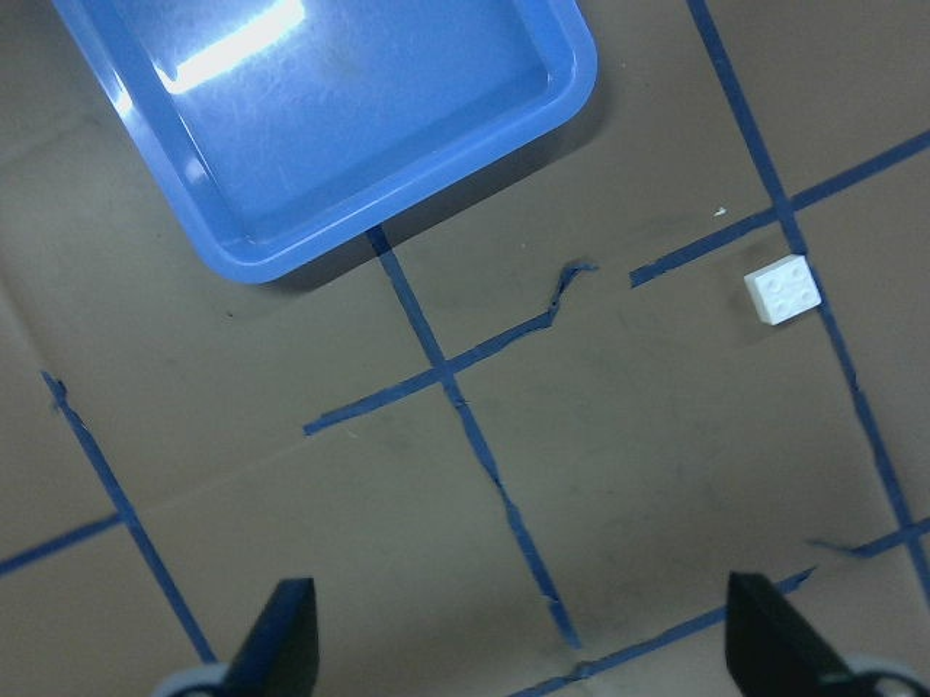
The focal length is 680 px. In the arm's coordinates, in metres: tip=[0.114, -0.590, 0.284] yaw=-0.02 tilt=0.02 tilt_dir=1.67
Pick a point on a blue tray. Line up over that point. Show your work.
Blue tray: at (288, 122)
Going straight down, the gripper lands at: (488, 396)
Gap right in the picture: about -0.123 m
Gap up in the picture: about 0.178 m
Picture right, in the arm's axes = (cos(yaw), sin(yaw)) = (cos(-0.02), sin(-0.02)) = (1.000, -0.020)
Picture up, in the arm's axes = (-sin(yaw), cos(yaw)) = (0.020, 1.000)
Move = gap right * picture right + gap up * picture up = -0.123 * (1.000, -0.020) + 0.178 * (0.020, 1.000) = (-0.119, 0.180) m
New position = tip + move = (0.114, -0.590) + (-0.119, 0.180) = (-0.005, -0.410) m
Distance to move = sqrt((-0.119)^2 + 0.180^2) = 0.216 m
Already lined up (within 0.02 m)? 0.216 >= 0.02, so no
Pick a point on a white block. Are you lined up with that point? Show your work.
White block: at (782, 289)
Going straight down, the gripper lands at: (488, 396)
Gap right in the picture: about 0.179 m
Gap up in the picture: about 0.068 m
Picture right, in the arm's axes = (cos(yaw), sin(yaw)) = (cos(-0.02), sin(-0.02)) = (1.000, -0.020)
Picture up, in the arm's axes = (-sin(yaw), cos(yaw)) = (0.020, 1.000)
Move = gap right * picture right + gap up * picture up = 0.179 * (1.000, -0.020) + 0.068 * (0.020, 1.000) = (0.180, 0.064) m
New position = tip + move = (0.114, -0.590) + (0.180, 0.064) = (0.294, -0.526) m
Distance to move = sqrt(0.180^2 + 0.064^2) = 0.191 m
Lined up (within 0.02 m)? 0.191 >= 0.02, so no
